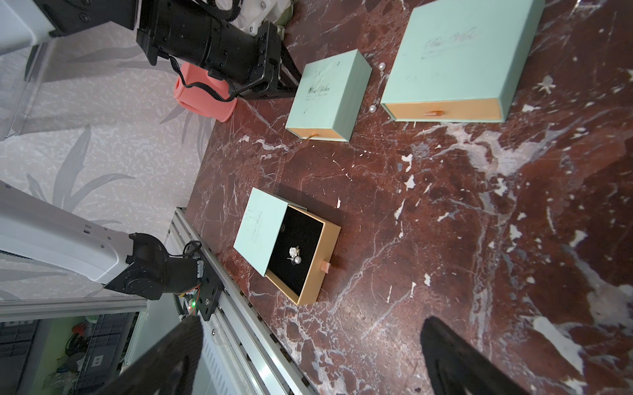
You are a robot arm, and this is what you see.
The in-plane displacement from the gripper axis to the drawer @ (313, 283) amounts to 0.4 cm to the right and 9.8 cm down.
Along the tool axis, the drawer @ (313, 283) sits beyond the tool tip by 11.6 cm.
